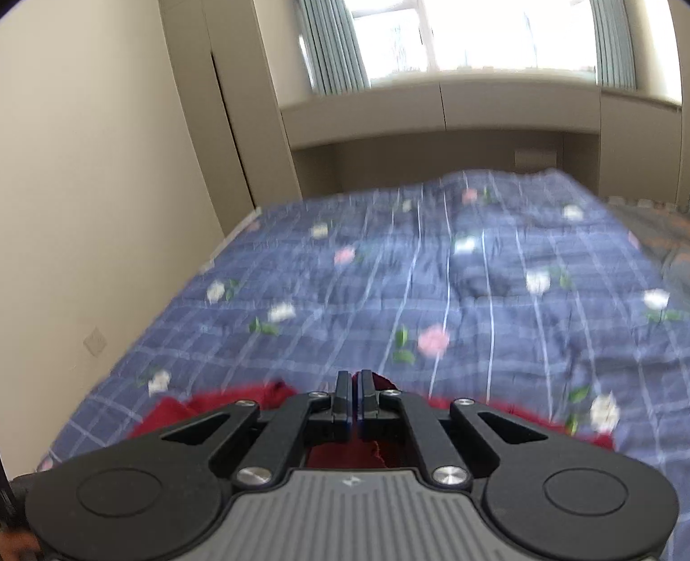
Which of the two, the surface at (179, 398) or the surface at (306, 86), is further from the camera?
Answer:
The surface at (306, 86).
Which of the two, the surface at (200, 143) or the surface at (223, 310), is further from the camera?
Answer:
The surface at (200, 143).
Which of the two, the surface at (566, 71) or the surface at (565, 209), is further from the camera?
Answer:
The surface at (566, 71).
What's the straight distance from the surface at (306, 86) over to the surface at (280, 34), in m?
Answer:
0.34 metres.
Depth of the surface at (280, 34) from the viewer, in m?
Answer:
1.28 metres.
